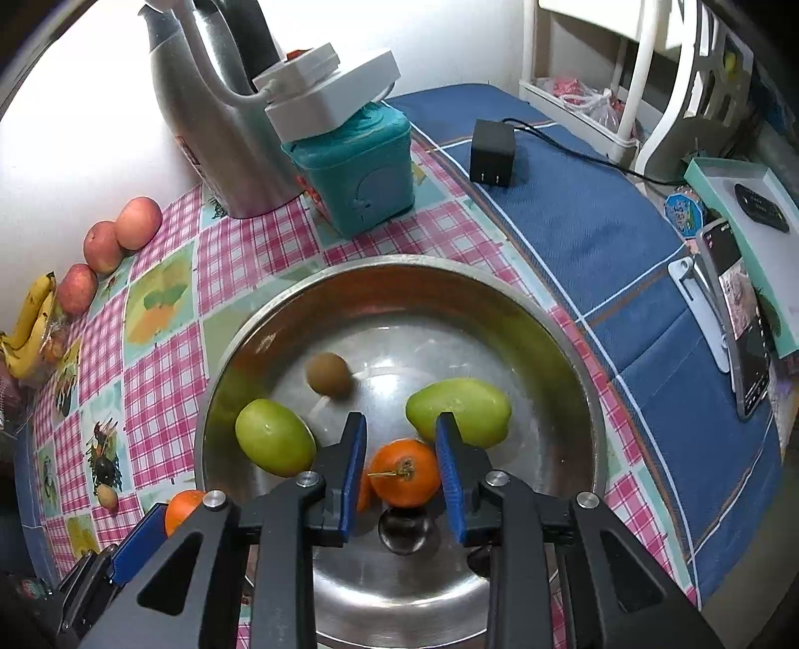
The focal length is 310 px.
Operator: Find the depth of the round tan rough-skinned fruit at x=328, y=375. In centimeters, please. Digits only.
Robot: 17
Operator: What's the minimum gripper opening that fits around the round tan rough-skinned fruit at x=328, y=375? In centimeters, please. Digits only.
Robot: 3
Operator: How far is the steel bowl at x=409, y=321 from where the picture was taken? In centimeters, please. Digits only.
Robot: 19
